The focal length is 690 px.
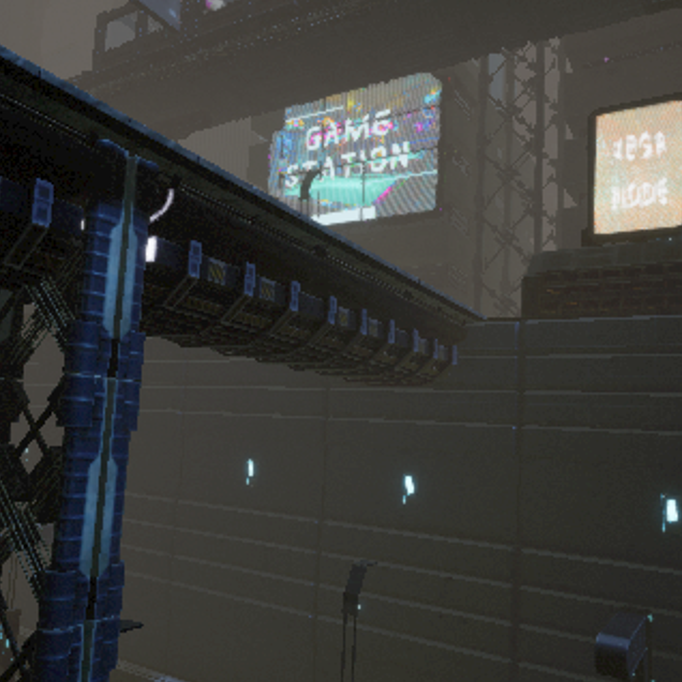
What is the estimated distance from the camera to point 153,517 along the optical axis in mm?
24402

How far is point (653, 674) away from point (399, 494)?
7.42 metres

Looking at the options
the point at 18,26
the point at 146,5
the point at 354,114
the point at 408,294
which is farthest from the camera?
the point at 18,26

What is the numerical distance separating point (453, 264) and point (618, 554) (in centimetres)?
1895

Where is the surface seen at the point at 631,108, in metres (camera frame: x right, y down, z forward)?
(8.07, -6.52, 20.13)

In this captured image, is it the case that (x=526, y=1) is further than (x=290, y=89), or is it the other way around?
(x=290, y=89)

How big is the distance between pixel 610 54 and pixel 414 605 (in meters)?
24.9

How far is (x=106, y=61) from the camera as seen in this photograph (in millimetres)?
30657

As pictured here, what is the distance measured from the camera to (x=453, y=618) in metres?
18.7

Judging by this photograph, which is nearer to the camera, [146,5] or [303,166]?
[146,5]

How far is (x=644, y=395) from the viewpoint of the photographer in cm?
1730

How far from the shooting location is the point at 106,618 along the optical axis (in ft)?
27.4

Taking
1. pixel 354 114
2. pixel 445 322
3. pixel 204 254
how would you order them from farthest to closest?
pixel 354 114 > pixel 445 322 > pixel 204 254

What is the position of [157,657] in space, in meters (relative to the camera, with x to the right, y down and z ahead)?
(-6.54, 11.21, 23.65)

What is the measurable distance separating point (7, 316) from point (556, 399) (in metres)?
13.6

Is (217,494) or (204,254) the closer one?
(204,254)

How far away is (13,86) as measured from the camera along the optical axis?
7381 millimetres

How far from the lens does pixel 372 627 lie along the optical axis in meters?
19.9

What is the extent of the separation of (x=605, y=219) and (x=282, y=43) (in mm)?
14710

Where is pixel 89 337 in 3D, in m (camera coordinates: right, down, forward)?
(-3.11, -0.03, 8.21)

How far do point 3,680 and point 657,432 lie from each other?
14894 millimetres

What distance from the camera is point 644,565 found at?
16847 millimetres

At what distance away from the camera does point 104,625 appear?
328 inches
